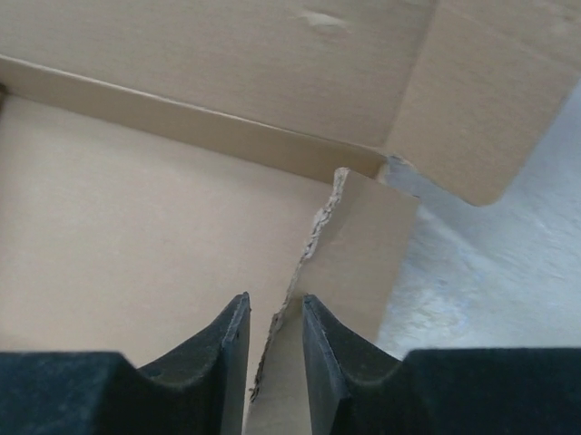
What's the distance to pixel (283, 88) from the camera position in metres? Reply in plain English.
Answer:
From the lens, pixel (283, 88) is about 0.169 m away.
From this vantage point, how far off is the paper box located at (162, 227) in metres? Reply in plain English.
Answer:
The paper box located at (162, 227) appears at a camera distance of 0.258 m.
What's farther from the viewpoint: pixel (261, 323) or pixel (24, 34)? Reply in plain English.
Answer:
When pixel (261, 323) and pixel (24, 34) are compared by camera distance, the farther is pixel (261, 323).
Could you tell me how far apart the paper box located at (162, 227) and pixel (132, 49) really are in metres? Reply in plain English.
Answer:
The distance from the paper box located at (162, 227) to pixel (132, 49) is 0.115 m.
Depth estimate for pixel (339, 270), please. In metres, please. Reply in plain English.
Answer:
From the viewpoint of this photo, pixel (339, 270) is 0.158 m away.
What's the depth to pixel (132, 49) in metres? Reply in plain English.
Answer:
The depth of pixel (132, 49) is 0.180 m.
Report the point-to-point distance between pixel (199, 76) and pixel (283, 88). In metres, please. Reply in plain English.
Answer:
Measured in 3D, the distance from pixel (199, 76) to pixel (283, 88) is 0.040 m.
